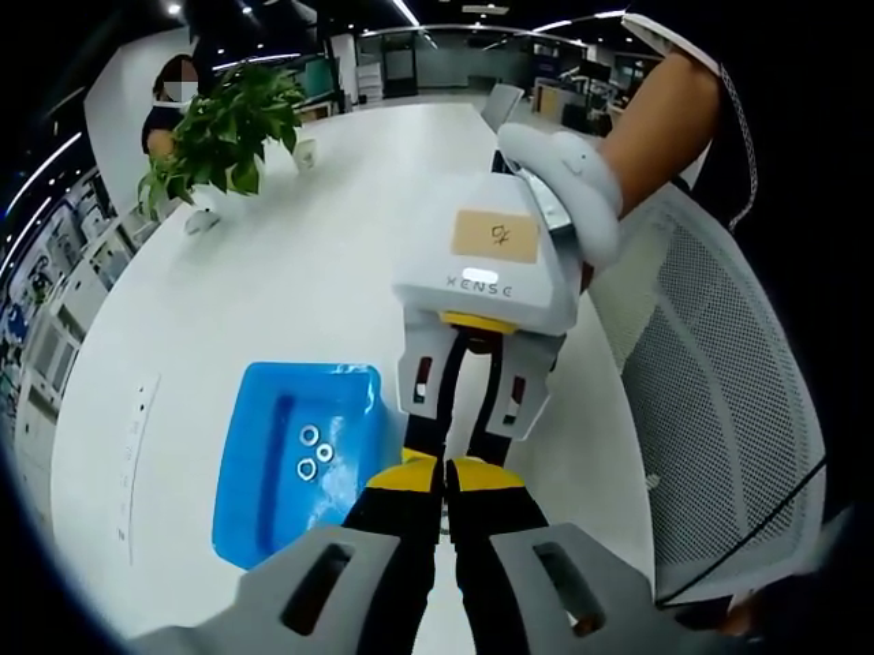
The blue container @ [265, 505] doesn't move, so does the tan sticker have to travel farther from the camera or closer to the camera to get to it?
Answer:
farther
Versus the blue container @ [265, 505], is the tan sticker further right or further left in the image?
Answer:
right
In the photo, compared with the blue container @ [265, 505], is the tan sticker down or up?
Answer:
up
